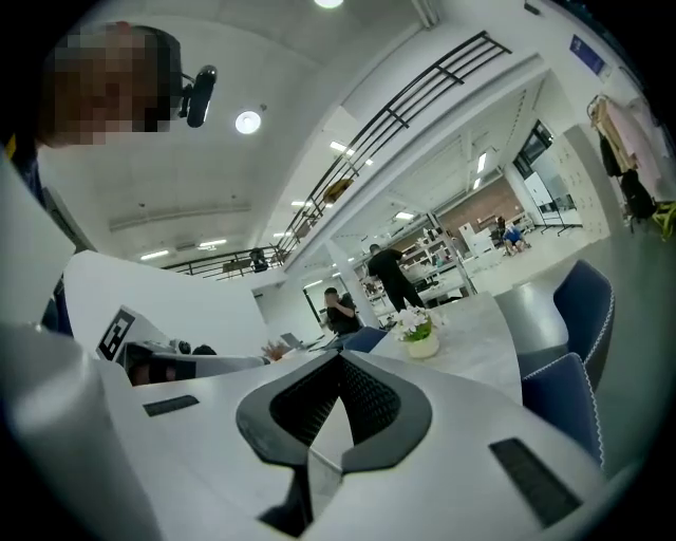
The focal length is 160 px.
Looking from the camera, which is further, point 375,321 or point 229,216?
point 229,216

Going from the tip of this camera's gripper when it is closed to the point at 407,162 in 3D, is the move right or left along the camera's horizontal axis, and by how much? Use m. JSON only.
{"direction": "right", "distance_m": 1.013}

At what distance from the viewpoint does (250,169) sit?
410.3 cm

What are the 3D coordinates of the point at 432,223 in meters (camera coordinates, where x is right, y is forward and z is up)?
(1.346, 2.106, 0.786)

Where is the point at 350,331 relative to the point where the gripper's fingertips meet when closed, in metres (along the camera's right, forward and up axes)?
(0.121, 1.843, -0.631)

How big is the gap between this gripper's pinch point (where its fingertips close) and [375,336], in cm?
99.6

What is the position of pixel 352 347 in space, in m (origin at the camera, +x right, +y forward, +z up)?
(0.067, 0.912, -0.421)

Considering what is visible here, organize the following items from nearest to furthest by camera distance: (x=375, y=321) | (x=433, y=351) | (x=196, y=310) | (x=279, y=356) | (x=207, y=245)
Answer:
(x=433, y=351) → (x=279, y=356) → (x=196, y=310) → (x=375, y=321) → (x=207, y=245)

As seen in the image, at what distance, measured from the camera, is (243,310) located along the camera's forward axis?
2757mm

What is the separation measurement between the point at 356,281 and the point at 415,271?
50.07 inches

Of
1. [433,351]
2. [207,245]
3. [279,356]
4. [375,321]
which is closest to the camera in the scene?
[433,351]

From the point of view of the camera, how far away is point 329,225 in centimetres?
340.6

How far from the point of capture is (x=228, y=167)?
363.8 centimetres

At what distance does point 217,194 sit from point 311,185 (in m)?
3.482

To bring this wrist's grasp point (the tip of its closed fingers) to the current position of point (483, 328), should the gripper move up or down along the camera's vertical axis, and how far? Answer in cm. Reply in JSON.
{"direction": "down", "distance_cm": 13.1}

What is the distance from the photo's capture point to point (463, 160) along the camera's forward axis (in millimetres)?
2717

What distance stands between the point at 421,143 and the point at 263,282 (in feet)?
16.575

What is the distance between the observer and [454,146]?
219.9cm

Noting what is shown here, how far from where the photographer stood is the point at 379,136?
7.476ft

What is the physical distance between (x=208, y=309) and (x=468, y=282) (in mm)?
4183

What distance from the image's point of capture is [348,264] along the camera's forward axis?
3464mm

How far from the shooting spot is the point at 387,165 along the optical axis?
2.227 metres

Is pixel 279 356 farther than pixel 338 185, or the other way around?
pixel 338 185

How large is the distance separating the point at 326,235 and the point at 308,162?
3311 millimetres

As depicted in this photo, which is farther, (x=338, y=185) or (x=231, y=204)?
(x=231, y=204)

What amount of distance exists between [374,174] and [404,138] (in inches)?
28.98

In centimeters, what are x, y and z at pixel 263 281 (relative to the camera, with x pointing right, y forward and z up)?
(-239.7, 466.9, -14.7)
